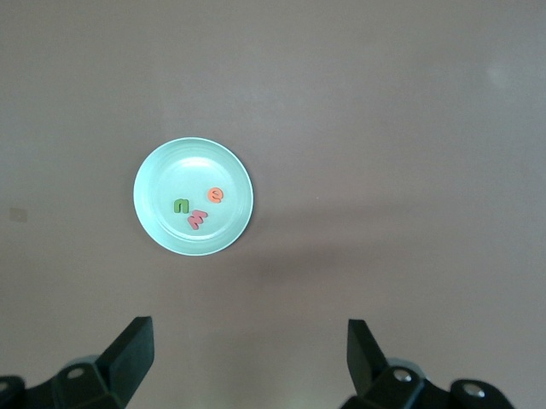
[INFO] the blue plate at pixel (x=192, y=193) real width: 197 millimetres
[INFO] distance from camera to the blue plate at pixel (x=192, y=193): 568 millimetres
